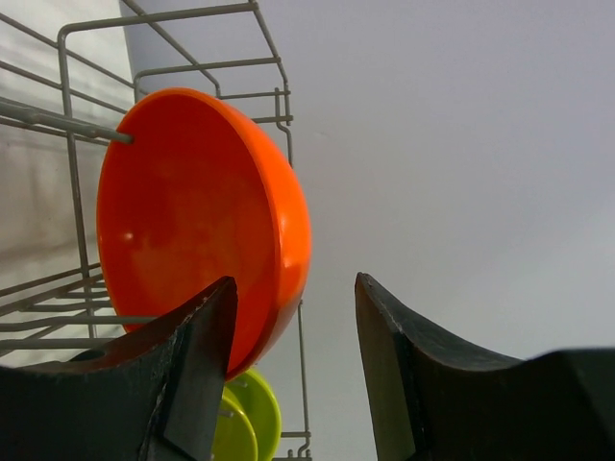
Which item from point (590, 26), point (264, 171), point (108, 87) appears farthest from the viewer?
point (590, 26)

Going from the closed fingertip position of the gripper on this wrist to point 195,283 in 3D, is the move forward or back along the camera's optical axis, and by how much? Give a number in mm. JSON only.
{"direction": "forward", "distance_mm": 65}

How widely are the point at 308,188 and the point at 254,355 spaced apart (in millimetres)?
332

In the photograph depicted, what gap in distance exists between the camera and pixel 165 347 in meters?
0.080

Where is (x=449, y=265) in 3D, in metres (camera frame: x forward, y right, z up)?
(0.474, 0.175, -0.040)

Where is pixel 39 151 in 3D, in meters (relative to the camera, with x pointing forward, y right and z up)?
(0.262, -0.188, 0.057)

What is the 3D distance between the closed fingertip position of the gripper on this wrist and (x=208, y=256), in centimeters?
8.3

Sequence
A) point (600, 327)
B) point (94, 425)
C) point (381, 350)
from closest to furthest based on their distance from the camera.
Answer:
point (94, 425)
point (381, 350)
point (600, 327)

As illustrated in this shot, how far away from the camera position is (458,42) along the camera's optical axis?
426mm

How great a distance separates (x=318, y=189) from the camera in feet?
1.544

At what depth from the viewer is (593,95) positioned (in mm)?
424

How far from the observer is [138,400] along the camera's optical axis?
0.207ft

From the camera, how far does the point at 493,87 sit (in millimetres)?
433

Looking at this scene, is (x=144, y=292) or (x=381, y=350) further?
(x=144, y=292)

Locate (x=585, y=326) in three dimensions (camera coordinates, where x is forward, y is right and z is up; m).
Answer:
(0.473, 0.349, -0.117)

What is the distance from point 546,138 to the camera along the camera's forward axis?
437 millimetres

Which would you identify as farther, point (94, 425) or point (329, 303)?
point (329, 303)

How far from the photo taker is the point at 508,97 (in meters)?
0.433

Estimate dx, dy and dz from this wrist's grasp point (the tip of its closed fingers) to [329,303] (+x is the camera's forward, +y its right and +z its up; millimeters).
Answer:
(355, 31, -74)

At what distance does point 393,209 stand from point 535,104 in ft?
0.657

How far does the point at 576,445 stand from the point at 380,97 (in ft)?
1.484

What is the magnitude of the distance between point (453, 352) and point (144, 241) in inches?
7.57

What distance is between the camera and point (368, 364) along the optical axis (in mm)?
114

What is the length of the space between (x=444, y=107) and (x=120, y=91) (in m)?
0.352

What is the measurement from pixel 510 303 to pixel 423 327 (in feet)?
1.476

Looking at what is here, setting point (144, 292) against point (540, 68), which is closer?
point (144, 292)

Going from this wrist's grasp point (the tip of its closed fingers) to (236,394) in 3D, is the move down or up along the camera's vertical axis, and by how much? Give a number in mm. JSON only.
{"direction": "down", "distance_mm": 111}
